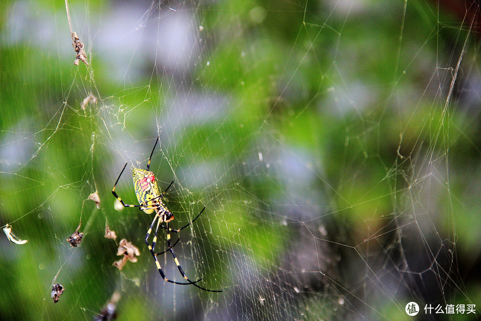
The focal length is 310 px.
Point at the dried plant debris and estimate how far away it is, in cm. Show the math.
Position in the image: (79, 49)
Opposite edges: (73, 31), (85, 65)
Size in the image = √((85 − 73)² + (65 − 31)²) = 36 px
Real size ≈ 1.3 cm
Distance = focal length × real size / size in the image = 310 × 1.3 / 36 = 11.2 cm
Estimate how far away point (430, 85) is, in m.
0.098
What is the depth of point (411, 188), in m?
0.103
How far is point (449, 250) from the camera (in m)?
0.100
